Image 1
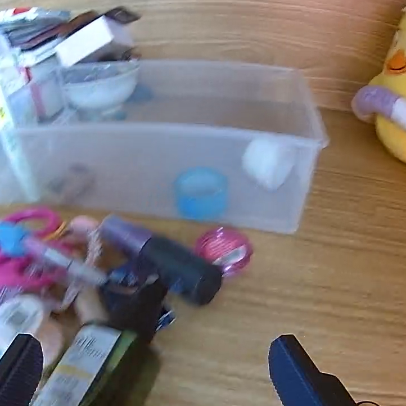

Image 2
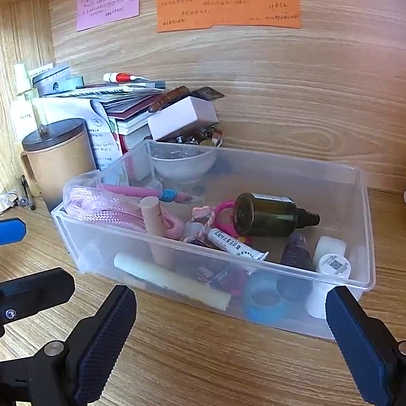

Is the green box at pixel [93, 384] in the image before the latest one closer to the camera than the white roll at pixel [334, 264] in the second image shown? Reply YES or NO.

YES

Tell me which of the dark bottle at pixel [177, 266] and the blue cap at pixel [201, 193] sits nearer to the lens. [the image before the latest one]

the dark bottle

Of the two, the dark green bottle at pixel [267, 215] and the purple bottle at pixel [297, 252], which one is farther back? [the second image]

the dark green bottle

